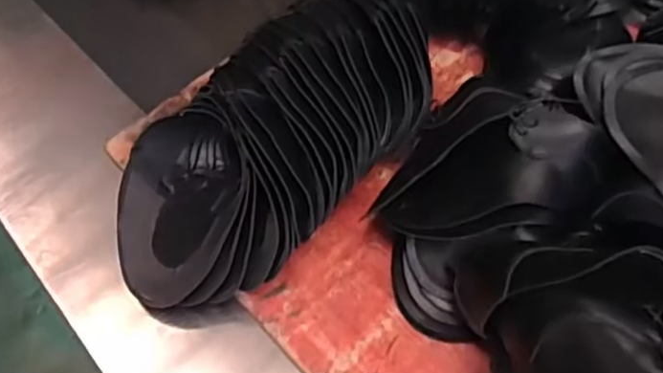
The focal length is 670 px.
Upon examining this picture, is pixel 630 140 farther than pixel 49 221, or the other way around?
pixel 49 221

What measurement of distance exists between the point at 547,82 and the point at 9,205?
0.685 meters

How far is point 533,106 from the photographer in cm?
72.7

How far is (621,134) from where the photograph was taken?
2.295 ft

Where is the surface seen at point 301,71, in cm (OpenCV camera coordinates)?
(-3.4, -12.8, 73.7)

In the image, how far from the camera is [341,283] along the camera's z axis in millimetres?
759

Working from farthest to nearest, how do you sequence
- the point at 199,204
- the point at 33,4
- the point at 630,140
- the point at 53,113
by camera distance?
the point at 33,4
the point at 53,113
the point at 199,204
the point at 630,140

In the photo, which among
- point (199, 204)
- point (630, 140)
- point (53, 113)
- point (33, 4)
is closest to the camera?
point (630, 140)

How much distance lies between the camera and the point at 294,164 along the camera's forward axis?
70.1cm

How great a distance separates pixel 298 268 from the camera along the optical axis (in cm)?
77.1

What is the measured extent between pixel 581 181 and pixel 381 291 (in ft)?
0.780

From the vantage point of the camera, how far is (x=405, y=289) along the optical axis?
74.4 cm

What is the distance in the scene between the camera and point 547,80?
2.613ft

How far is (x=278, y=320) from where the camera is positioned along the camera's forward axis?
2.443 ft

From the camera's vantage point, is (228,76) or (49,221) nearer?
(228,76)

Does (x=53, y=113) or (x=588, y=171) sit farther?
(x=53, y=113)

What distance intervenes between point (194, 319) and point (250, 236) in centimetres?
12.7

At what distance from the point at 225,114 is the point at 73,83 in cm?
38.4

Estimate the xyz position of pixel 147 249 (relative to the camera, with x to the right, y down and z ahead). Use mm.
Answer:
(-214, 73, 771)

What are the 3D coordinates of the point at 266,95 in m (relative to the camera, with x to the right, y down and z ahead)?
(-0.070, -0.098, 0.710)

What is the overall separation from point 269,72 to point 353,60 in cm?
10.6

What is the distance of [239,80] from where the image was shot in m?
0.723

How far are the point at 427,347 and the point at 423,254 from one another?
0.097 m
